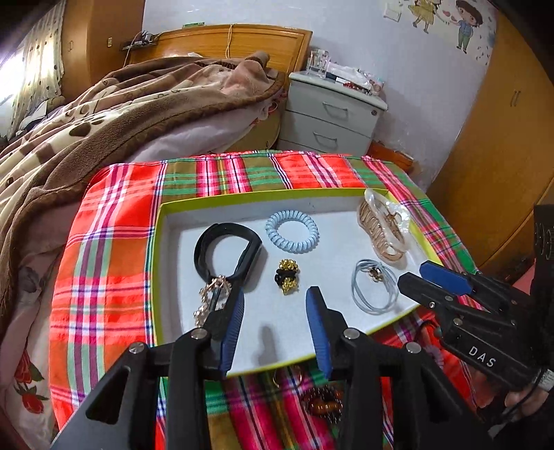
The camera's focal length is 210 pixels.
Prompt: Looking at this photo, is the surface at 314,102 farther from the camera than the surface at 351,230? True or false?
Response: True.

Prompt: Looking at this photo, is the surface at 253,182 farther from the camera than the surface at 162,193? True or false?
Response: True.

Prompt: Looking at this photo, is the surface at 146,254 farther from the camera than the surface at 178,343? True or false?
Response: True.

